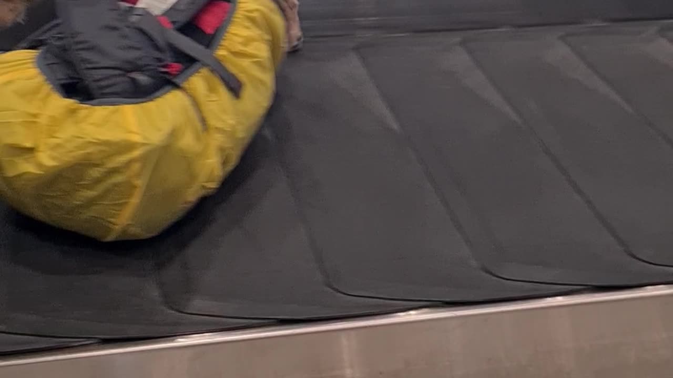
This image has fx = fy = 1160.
Along the camera's viewing axis, the rubber conveyor segment near (370, 190) is 2.90 m out.
Along the camera's viewing axis, the gray backpack strap near (190, 51) is 2.74 m out.
The real-world width of the rubber conveyor segment near (370, 190) is close to 0.32 m.
The breadth of the gray backpack strap near (190, 51) is about 0.03 m.
The Euclidean distance from the rubber conveyor segment near (370, 190) to the gray backpack strap near (190, 51) measures 0.57 m.
